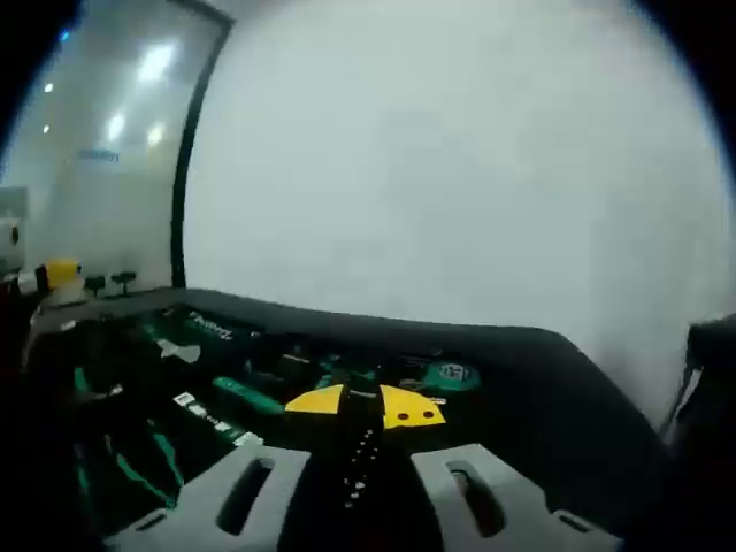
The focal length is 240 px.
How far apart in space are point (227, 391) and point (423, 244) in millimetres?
440

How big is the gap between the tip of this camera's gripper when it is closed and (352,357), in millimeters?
149

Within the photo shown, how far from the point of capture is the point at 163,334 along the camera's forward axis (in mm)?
254

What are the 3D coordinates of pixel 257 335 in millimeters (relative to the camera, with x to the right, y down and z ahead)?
(-152, 84, 311)

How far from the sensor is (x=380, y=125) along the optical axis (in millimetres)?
489

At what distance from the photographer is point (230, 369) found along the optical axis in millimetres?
211

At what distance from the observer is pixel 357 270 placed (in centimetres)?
55.7

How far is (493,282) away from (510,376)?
28.7 cm

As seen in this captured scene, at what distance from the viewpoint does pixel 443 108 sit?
0.431 meters

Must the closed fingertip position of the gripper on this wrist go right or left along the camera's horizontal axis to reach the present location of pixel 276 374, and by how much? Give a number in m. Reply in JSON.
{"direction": "left", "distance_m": 0.100}

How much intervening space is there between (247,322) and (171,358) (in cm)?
16.2

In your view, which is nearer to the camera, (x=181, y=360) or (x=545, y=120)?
(x=181, y=360)

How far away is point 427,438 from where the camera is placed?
6.7cm

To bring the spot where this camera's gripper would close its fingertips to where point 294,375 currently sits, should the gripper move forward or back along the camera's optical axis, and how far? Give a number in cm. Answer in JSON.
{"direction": "forward", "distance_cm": 9.3}

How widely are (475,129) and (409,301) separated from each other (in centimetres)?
41.2

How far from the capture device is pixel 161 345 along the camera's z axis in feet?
0.725

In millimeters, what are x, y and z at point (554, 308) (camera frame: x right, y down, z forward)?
(409, 72, 405)

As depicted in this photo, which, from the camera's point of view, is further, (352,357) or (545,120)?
(545,120)

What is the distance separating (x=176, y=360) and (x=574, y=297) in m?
0.693

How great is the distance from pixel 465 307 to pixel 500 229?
0.180 m

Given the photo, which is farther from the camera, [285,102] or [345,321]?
[285,102]

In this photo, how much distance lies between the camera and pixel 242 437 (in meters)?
0.122

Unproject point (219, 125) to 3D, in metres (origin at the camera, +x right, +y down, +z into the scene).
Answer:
(-0.566, -0.579, 0.682)

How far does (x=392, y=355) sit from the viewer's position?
271mm

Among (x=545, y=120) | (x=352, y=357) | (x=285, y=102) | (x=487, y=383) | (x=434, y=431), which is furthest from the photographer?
(x=285, y=102)

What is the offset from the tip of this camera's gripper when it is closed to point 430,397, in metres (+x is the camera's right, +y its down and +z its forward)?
(0.044, 0.048, 0.056)

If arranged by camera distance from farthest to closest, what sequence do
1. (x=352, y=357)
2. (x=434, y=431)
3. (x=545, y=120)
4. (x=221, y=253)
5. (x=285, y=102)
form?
1. (x=221, y=253)
2. (x=285, y=102)
3. (x=545, y=120)
4. (x=352, y=357)
5. (x=434, y=431)
